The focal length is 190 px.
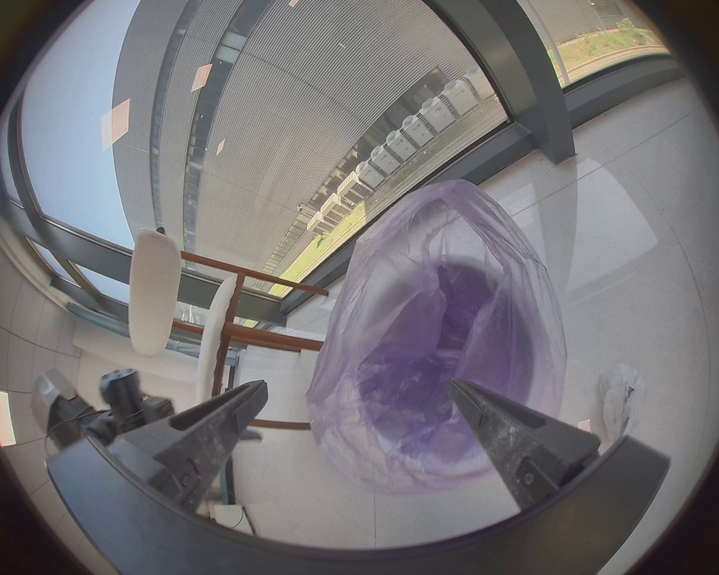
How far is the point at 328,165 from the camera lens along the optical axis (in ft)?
1.643

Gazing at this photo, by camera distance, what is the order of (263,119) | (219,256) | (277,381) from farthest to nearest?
(277,381)
(219,256)
(263,119)

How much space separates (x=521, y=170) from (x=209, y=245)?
1.213m

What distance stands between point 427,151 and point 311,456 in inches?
44.80

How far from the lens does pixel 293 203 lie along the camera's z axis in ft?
2.052

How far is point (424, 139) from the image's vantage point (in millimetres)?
416

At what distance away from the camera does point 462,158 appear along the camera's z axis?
42.2cm

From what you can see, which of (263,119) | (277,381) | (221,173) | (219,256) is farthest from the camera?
(277,381)

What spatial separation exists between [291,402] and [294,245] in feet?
2.674

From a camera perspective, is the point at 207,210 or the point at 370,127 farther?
the point at 207,210

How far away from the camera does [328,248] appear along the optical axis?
82.6 cm

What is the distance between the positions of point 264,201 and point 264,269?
44.3 centimetres

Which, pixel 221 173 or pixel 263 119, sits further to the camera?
pixel 221 173

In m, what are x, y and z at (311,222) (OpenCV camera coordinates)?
(-0.173, -0.250, 0.699)

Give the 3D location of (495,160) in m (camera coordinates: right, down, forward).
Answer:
(0.335, -0.312, 0.355)

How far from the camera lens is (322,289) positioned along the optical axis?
0.867 metres

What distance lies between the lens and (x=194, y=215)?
25.25 inches

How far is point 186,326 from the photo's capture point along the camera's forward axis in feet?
2.020

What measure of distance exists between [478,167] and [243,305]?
1.284 m

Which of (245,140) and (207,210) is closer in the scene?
(245,140)

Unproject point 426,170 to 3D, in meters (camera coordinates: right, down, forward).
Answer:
(0.201, -0.344, 0.496)

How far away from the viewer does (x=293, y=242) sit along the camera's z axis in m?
0.797

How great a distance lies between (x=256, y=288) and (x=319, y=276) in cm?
55.6
